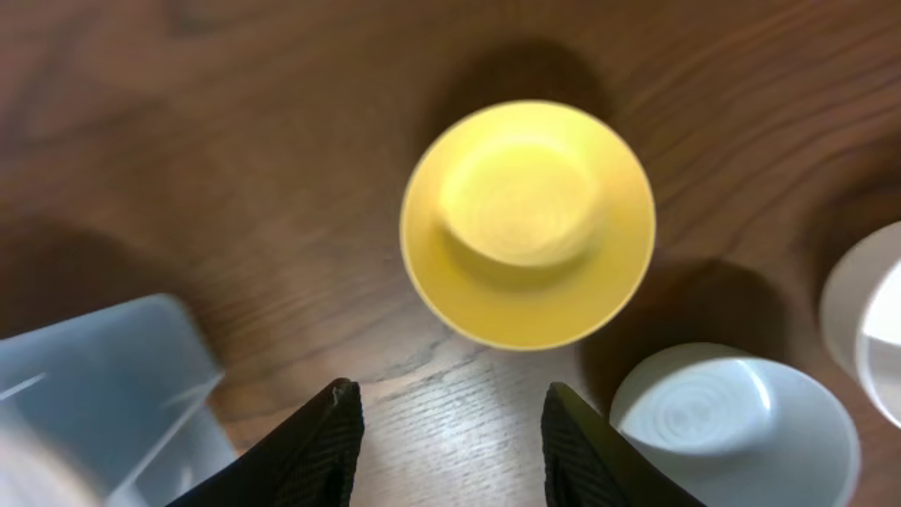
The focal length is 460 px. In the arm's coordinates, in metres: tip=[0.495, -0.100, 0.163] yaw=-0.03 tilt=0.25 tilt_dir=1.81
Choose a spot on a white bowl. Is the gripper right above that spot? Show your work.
White bowl: pixel (739, 427)
Spot straight below the gripper: (468, 256)
Gap right in the image ≈ 0.166 m
Gap up in the image ≈ -0.103 m
Image right, in the arm's axes = (cos(yaw), sin(yaw)) = (cos(-0.03), sin(-0.03)) = (1.000, -0.030)
Image up, in the arm's axes = (-sin(yaw), cos(yaw)) = (0.030, 1.000)
Move = gap right * image right + gap up * image up = 0.166 * (1.000, -0.030) + (-0.103) * (0.030, 1.000) = (0.163, -0.108) m
Target = tip + move = (0.495, -0.100) + (0.163, -0.108) = (0.658, -0.208) m
Length of the move = sqrt(0.163^2 + (-0.108)^2) = 0.196 m
Lined up (within 0.02 m)? 0.196 >= 0.02, so no
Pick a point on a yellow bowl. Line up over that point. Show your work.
Yellow bowl: pixel (527, 213)
Spot straight below the gripper: (468, 256)
Gap right in the image ≈ 0.032 m
Gap up in the image ≈ 0.025 m
Image right, in the arm's axes = (cos(yaw), sin(yaw)) = (cos(-0.03), sin(-0.03)) = (1.000, -0.030)
Image up, in the arm's axes = (-sin(yaw), cos(yaw)) = (0.030, 1.000)
Move = gap right * image right + gap up * image up = 0.032 * (1.000, -0.030) + 0.025 * (0.030, 1.000) = (0.033, 0.024) m
Target = tip + move = (0.495, -0.100) + (0.033, 0.024) = (0.528, -0.076) m
Length of the move = sqrt(0.033^2 + 0.024^2) = 0.041 m
Lined up before moving (within 0.02 m)? 0.041 >= 0.02, so no
